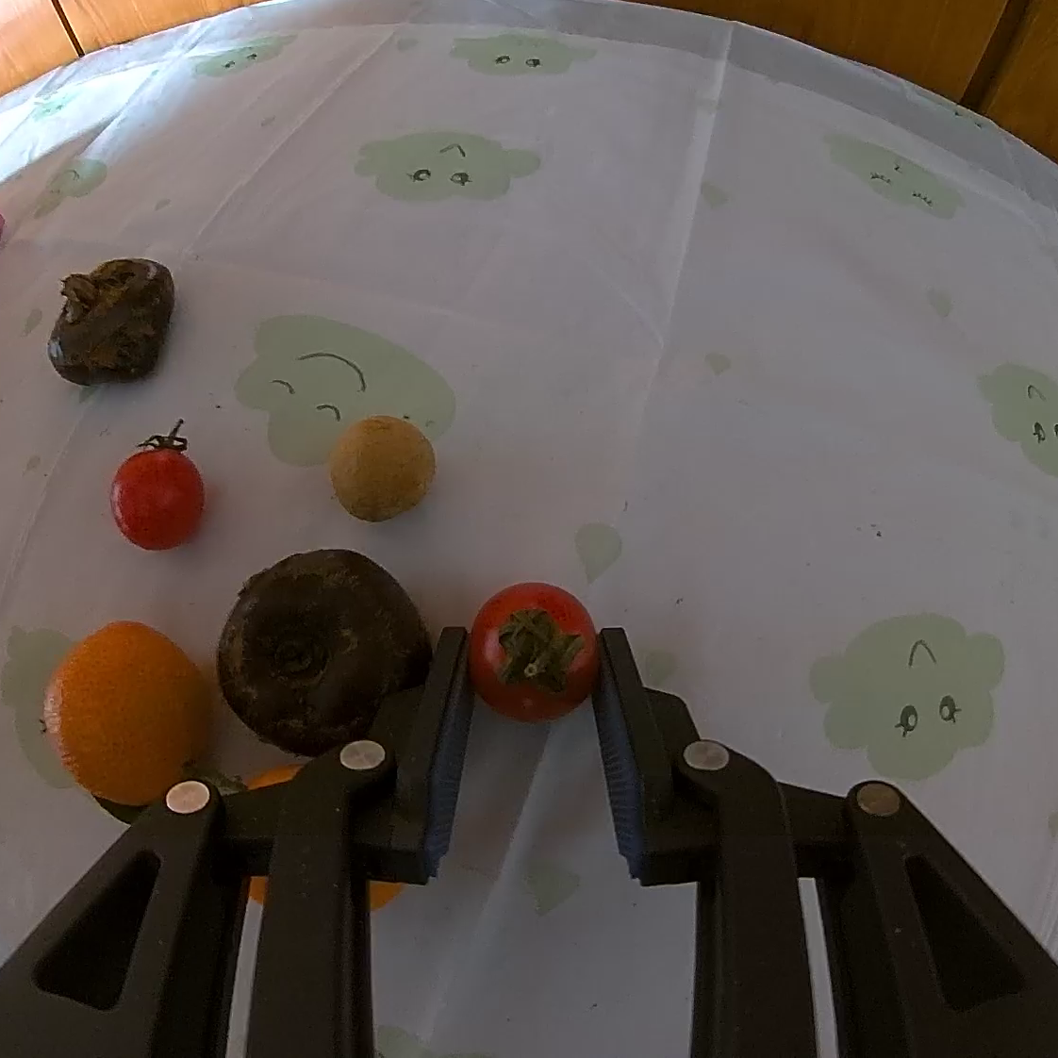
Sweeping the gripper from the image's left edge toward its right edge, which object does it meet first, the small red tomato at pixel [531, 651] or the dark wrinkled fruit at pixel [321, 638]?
The dark wrinkled fruit
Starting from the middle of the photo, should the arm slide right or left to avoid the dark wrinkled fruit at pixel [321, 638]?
Right
